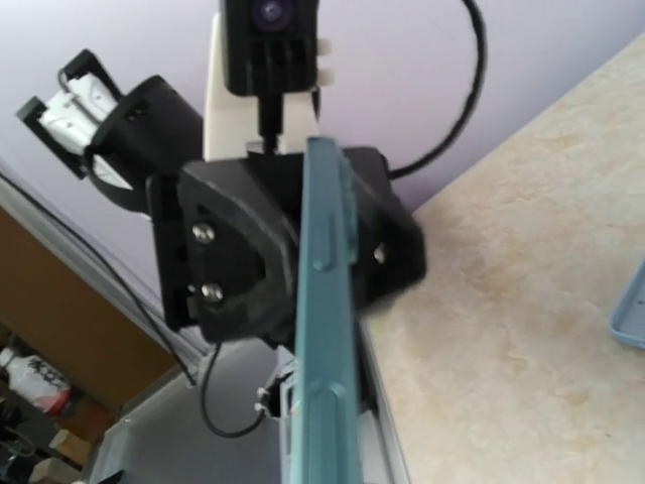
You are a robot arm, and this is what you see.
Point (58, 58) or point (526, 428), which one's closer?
Point (526, 428), I think.
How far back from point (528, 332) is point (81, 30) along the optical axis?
Estimated 17.9 centimetres.
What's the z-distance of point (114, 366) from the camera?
Close to 152.0 centimetres.
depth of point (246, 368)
That's 67.6 centimetres.
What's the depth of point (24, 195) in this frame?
Its depth is about 65.3 centimetres.
